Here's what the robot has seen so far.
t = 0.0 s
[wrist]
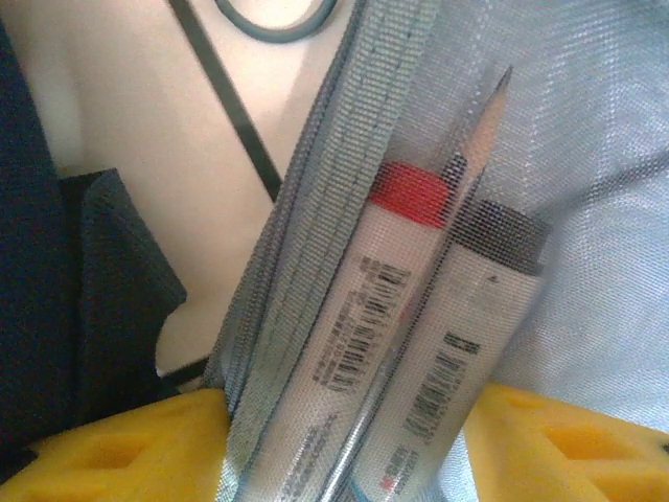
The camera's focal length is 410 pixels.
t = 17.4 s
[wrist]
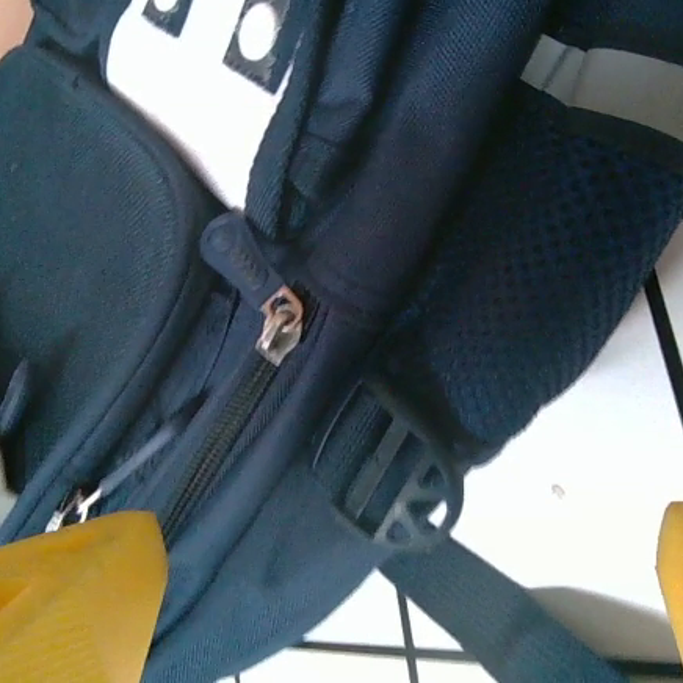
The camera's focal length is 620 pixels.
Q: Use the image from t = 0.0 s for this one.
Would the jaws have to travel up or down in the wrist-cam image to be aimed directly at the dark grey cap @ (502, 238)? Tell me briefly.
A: Up, in its own frame.
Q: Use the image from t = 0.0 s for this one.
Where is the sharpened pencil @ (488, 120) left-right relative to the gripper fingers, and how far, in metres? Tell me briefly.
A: Probably 0.026 meters to the right.
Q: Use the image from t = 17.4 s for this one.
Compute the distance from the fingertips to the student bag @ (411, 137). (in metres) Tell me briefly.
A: I'd put it at 0.082 meters.
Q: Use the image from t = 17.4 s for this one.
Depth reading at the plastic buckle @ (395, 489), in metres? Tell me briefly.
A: Maybe 0.134 meters.
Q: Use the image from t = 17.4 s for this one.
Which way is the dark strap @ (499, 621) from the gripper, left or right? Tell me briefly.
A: The answer is right.
